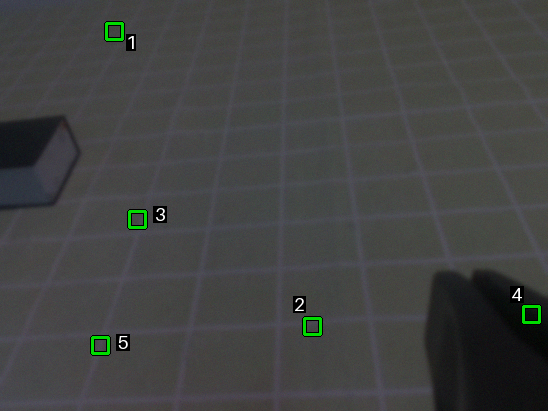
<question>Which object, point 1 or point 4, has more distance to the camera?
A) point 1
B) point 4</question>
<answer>A</answer>
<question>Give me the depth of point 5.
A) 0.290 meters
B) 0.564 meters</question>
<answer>A</answer>
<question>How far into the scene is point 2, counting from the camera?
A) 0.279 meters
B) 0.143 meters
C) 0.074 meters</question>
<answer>A</answer>
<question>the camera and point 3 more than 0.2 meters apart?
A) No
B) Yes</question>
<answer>B</answer>
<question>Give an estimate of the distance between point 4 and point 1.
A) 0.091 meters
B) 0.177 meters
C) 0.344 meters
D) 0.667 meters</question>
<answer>D</answer>
